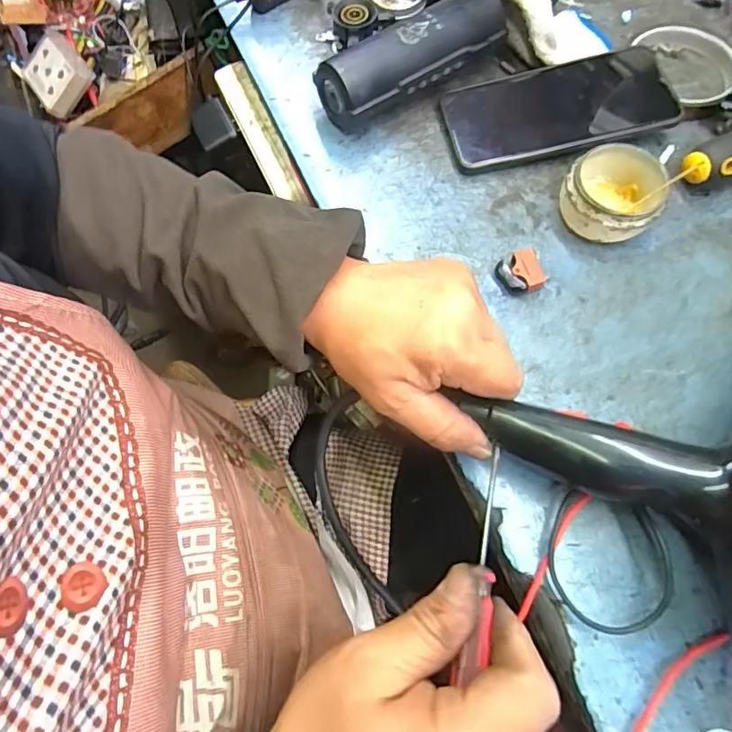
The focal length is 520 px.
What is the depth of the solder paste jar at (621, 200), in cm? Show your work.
Edge pixels: (558, 195), (669, 195)
Actual span across the line of sight ~ 7.6 cm
Span in the image = 669 - 558 = 111 px
Distance = focal length * actual span / span in the image = 520 * 7.6 / 111 = 35.6 cm
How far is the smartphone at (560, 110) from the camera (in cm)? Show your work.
Edge pixels: (446, 138), (667, 83)
Actual span across the line of sight ~ 17.2 cm
Span in the image = sqrt((667 - 446)**2 + (138 - 83)**2) = 228 px
Distance = focal length * actual span / span in the image = 520 * 17.2 / 228 = 39.2 cm
